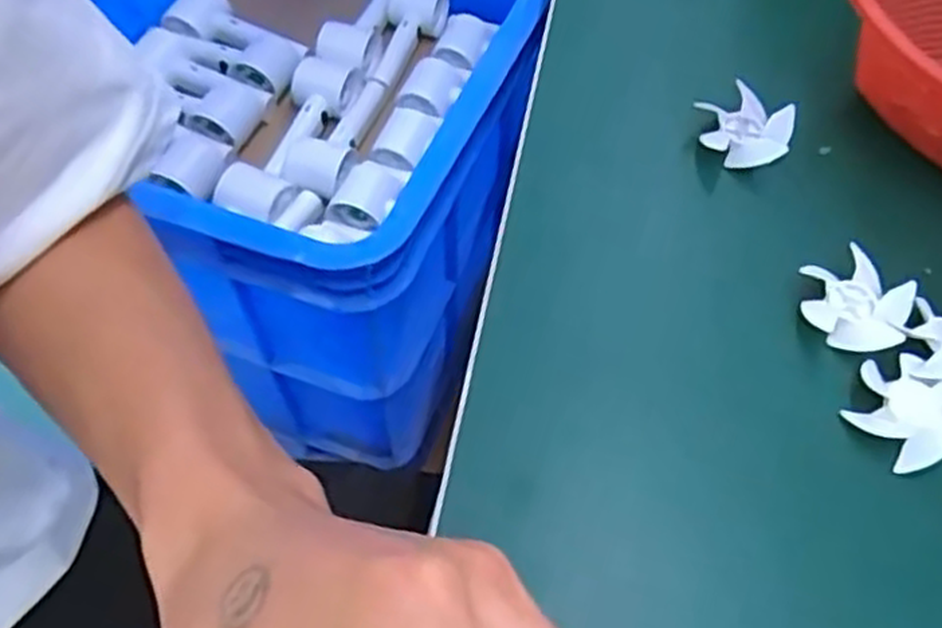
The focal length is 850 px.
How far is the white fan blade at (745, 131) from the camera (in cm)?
36.7
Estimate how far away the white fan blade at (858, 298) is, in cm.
31.7
